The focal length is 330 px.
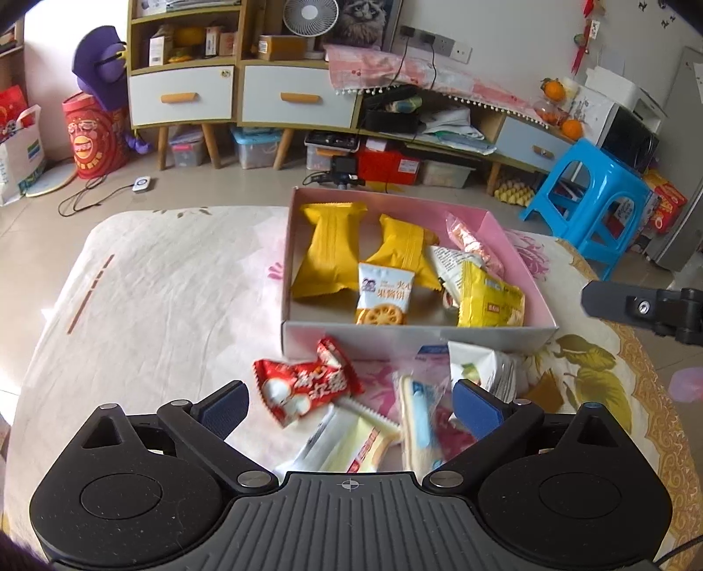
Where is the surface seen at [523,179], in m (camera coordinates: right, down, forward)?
(0.869, -0.628, 1.410)

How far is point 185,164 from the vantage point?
40.48 inches

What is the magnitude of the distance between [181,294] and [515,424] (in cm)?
29.5

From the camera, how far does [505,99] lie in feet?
3.156

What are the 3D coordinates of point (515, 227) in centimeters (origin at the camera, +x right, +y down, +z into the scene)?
(65.6, -30.8, 117.5)

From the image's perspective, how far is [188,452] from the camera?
6.9 cm

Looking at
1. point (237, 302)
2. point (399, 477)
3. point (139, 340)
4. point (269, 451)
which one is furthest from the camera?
point (237, 302)

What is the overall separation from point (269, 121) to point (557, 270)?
94.7cm

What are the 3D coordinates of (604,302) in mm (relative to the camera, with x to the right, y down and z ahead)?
(123, -1, 125)

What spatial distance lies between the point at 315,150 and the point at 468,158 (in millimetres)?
587

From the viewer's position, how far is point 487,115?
1.049 meters

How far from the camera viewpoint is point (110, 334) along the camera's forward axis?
23.9 cm

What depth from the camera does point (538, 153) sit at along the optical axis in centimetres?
109.8

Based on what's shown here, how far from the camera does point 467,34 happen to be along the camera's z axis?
938 mm

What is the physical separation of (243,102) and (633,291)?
109.4 cm

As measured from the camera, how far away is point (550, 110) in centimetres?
109.8

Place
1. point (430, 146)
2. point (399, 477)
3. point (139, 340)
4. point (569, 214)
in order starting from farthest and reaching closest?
point (569, 214) > point (430, 146) > point (139, 340) > point (399, 477)

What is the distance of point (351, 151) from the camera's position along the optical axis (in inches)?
41.35

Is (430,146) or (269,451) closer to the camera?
(269,451)

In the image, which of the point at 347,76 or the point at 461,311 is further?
the point at 347,76

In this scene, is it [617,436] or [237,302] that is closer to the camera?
[617,436]

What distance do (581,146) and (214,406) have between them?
1363mm

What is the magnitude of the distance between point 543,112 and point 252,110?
122.5cm
